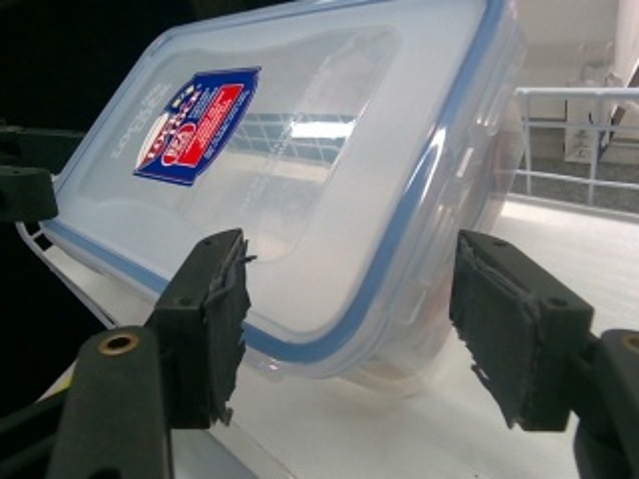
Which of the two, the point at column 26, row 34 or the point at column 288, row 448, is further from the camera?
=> The point at column 26, row 34.
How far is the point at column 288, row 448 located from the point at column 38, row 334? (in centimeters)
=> 109.3 cm.
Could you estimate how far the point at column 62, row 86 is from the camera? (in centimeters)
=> 102.6 cm.
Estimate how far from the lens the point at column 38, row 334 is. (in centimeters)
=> 114.6 cm.
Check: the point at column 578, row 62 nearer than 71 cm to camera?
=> No.
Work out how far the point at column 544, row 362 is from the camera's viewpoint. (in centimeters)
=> 7.2 cm.
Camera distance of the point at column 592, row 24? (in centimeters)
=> 126.9 cm.
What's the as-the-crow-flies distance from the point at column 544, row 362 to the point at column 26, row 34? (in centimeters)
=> 120.1 cm.
